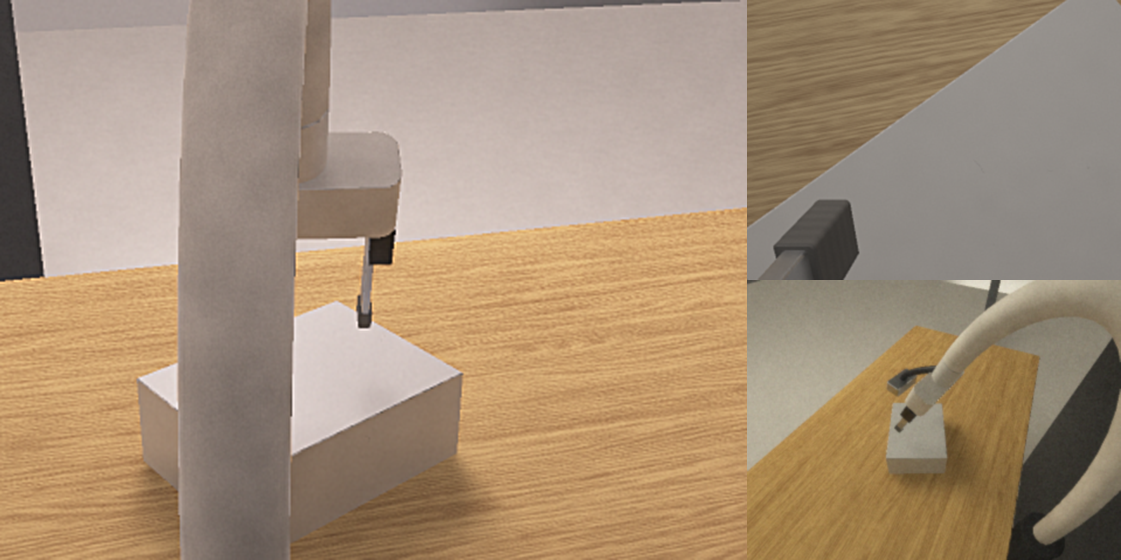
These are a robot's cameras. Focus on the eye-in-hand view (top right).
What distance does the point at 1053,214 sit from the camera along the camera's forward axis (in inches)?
4.66

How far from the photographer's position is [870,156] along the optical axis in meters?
0.135

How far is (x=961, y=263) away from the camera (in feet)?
0.410

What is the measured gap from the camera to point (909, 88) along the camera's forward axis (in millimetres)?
211

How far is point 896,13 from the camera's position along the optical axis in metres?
0.216

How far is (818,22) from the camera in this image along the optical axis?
227 millimetres
